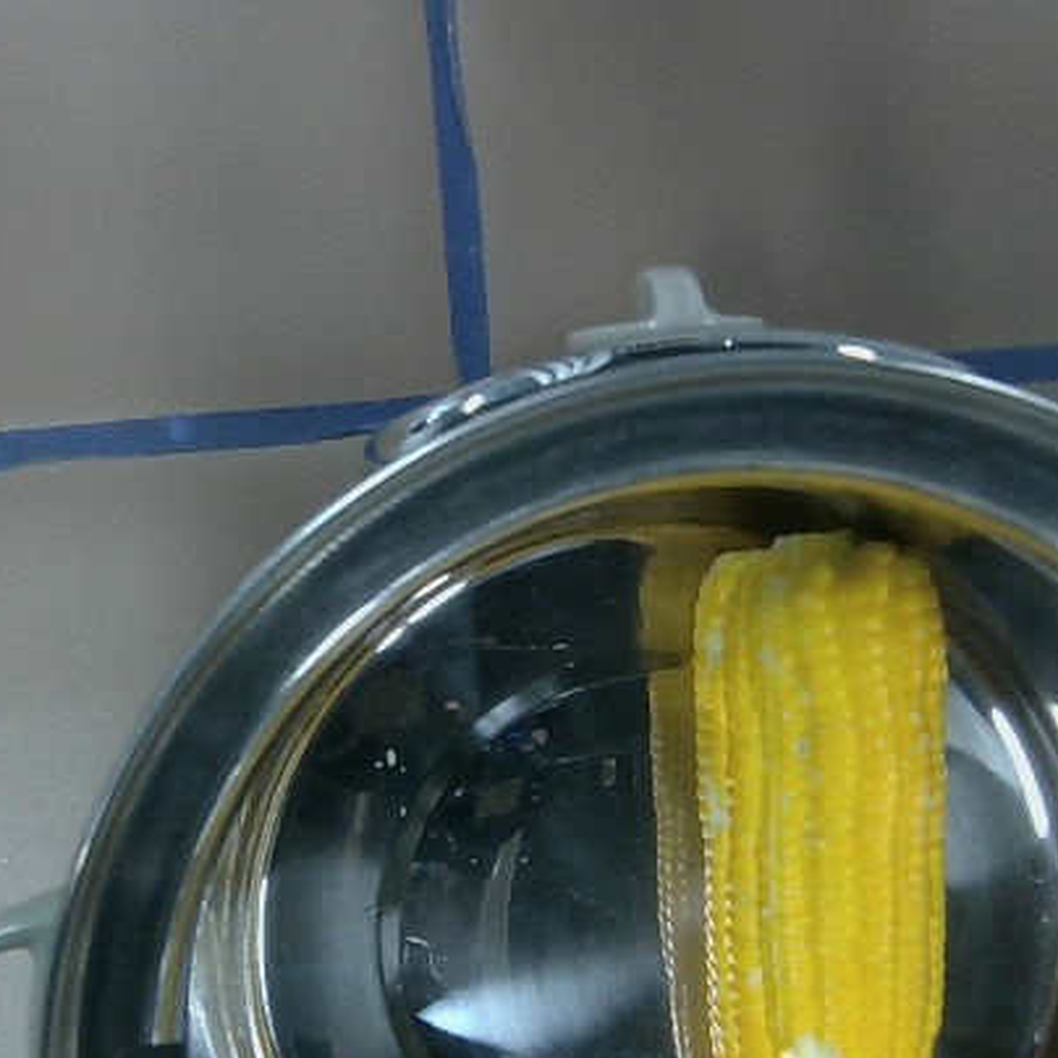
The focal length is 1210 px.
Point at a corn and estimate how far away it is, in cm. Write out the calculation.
Pixel: (818, 629)
Edges: (705, 895), (941, 895)
Span in pixels = 941 - 705 = 236 px
True span ~ 5.0 cm
Depth = focal length * true span / span in pixels = 1210 * 5.0 / 236 = 25.6 cm
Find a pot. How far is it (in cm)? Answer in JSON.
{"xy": [362, 889], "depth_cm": 29.5}
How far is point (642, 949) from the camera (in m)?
0.301
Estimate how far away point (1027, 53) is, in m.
0.338
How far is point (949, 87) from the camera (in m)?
0.338
